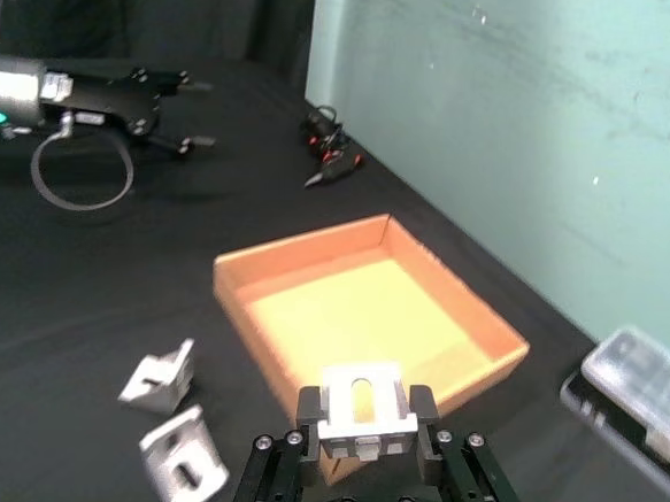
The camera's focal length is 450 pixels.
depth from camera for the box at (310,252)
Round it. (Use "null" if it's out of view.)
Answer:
18 in
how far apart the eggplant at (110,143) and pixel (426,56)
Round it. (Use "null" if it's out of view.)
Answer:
null
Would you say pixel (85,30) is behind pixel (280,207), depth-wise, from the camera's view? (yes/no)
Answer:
yes
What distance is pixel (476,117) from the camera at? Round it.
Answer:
34 in
